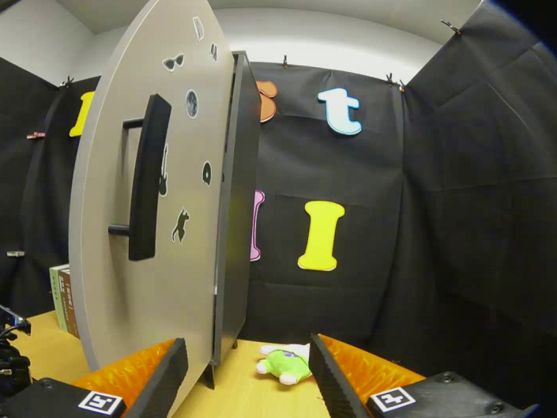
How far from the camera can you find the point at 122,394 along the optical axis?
0.061m

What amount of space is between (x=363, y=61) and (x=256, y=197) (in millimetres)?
1063

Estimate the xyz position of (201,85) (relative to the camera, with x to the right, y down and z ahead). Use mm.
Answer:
(-104, -204, 313)

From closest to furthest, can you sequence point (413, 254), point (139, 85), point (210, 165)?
point (139, 85)
point (210, 165)
point (413, 254)

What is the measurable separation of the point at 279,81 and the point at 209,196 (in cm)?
87.4

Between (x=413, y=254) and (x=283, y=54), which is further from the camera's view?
(x=283, y=54)

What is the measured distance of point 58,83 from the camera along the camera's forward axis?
941mm

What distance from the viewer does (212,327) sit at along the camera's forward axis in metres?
0.452

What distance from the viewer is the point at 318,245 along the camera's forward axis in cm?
95.4

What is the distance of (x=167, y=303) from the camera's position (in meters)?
0.256

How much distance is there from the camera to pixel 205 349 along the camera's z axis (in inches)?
15.97

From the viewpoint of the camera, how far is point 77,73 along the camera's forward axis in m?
0.979

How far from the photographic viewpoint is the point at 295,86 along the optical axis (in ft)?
3.266

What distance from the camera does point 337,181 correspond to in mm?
969

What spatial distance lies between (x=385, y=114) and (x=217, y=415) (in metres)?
1.346

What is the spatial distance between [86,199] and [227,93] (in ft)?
1.360

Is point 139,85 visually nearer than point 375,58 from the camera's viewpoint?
Yes

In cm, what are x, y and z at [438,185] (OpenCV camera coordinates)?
(56.4, -10.3, 75.6)

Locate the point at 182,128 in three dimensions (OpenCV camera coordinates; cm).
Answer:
(-11.0, -11.0, 26.9)

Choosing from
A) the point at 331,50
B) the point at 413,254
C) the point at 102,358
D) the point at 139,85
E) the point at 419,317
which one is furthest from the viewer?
the point at 331,50

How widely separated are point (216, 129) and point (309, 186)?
59.6 centimetres

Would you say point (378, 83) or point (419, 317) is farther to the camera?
point (378, 83)

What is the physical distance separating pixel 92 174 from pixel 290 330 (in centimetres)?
100.8
